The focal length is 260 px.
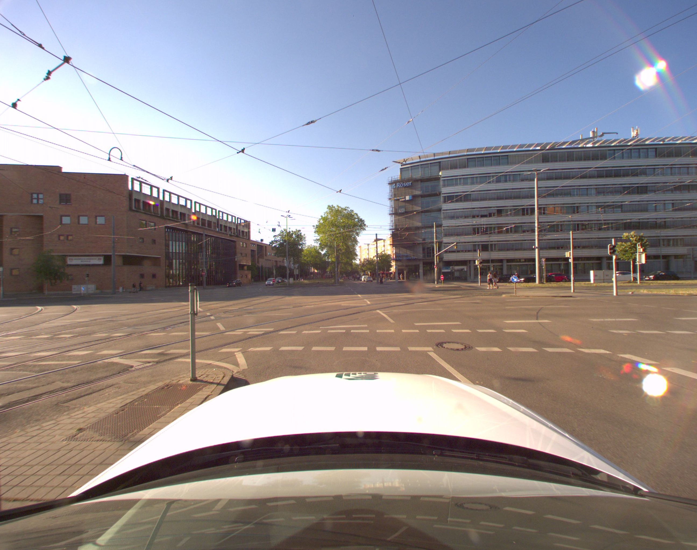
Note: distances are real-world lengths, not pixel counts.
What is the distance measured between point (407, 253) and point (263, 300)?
40.9 metres

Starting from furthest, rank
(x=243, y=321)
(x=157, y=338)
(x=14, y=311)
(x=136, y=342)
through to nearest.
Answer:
(x=14, y=311) > (x=243, y=321) > (x=157, y=338) > (x=136, y=342)

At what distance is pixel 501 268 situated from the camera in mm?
55665

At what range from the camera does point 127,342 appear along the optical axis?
6805 mm

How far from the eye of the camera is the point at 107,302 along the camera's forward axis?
21.5 m

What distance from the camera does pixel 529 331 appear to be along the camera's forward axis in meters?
7.05

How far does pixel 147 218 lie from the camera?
49.4m

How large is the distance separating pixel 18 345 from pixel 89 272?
52026 millimetres

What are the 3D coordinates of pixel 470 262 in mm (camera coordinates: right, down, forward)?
(22991, -2061, 50938)

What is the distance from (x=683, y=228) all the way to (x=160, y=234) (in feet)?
325

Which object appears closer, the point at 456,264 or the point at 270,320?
the point at 270,320

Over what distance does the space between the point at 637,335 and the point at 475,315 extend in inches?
164

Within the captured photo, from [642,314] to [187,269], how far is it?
66.1 meters

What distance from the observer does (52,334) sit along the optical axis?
26.6 ft

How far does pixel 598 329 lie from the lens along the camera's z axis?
7217mm

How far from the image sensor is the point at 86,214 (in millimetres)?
44313

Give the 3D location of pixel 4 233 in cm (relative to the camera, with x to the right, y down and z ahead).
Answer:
(-6420, -730, 4797)

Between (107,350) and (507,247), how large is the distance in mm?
56124

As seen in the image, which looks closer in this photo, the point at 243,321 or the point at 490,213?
the point at 243,321

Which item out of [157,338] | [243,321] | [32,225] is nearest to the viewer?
[157,338]

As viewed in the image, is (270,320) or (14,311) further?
(14,311)

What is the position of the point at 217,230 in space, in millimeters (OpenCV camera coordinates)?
(-35985, -11226, 69216)

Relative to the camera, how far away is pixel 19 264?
141 feet
